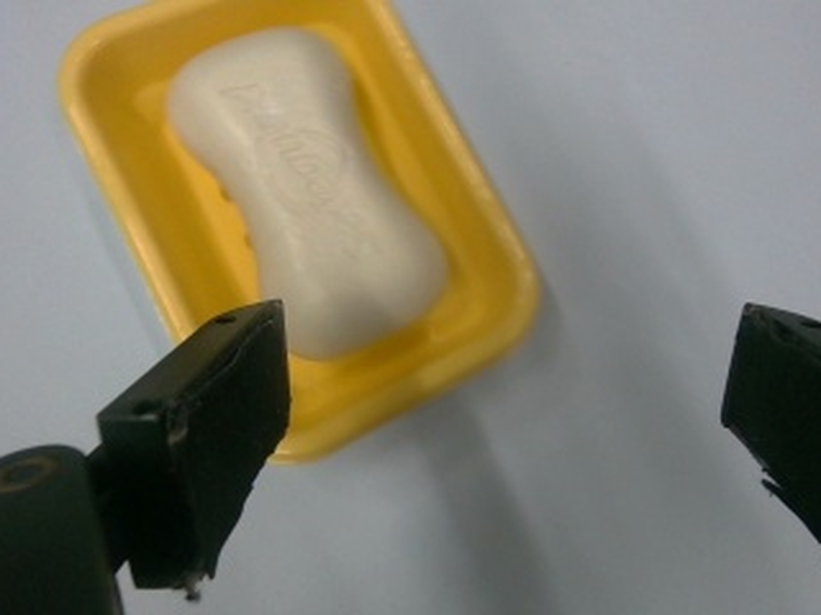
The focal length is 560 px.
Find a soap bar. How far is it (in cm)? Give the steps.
Position in the image: (350, 262)
Opposite edges: (230, 41), (383, 337)
Span in pixels = √((383 − 230)² + (337 − 41)²) = 333 px
True span ≈ 8.9 cm
Distance = focal length × true span ÷ span in pixels = 560 × 8.9 ÷ 333 = 15.0 cm
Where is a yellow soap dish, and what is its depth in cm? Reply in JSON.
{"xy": [180, 224], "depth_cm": 16.0}
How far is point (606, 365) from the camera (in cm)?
19.0
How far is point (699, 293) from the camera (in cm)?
19.9
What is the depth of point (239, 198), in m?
0.146
